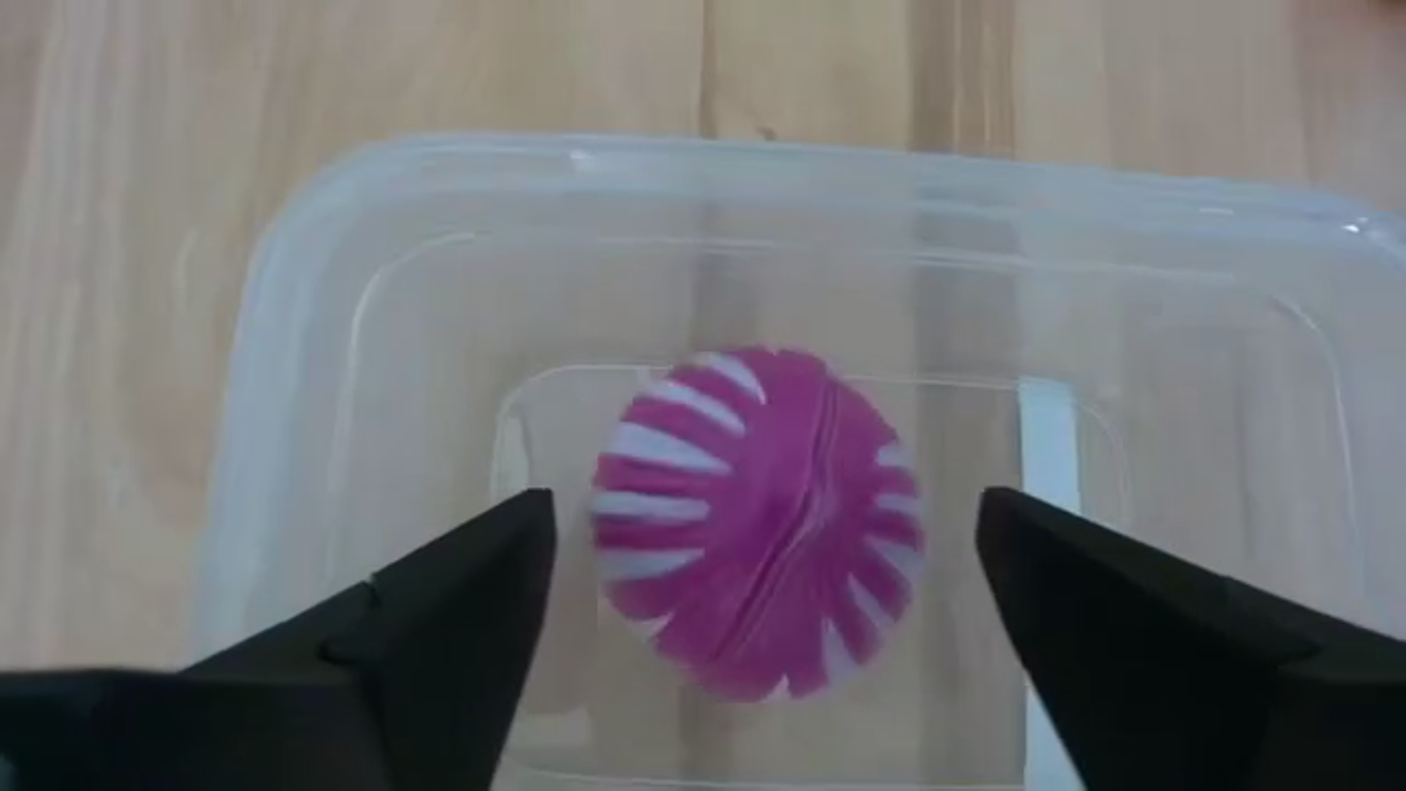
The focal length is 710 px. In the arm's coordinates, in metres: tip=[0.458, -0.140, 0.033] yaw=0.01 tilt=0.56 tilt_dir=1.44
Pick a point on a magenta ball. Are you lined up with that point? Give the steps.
Magenta ball: at (756, 548)
Spot straight below the gripper: (774, 526)
Gap right in the picture ≈ -0.004 m
Gap up in the picture ≈ -0.004 m
Picture right, in the arm's axes = (cos(yaw), sin(yaw)) = (cos(0.01), sin(0.01)) = (1.000, 0.010)
Picture up, in the arm's axes = (-sin(yaw), cos(yaw)) = (-0.010, 1.000)
Move = gap right * picture right + gap up * picture up = -0.004 * (1.000, 0.010) + (-0.004) * (-0.010, 1.000) = (-0.004, -0.004) m
New position = tip + move = (0.458, -0.140) + (-0.004, -0.004) = (0.454, -0.144) m
Distance to move = sqrt((-0.004)^2 + (-0.004)^2) = 0.006 m
Lined up (within 0.02 m)? 0.006 < 0.02, so yes
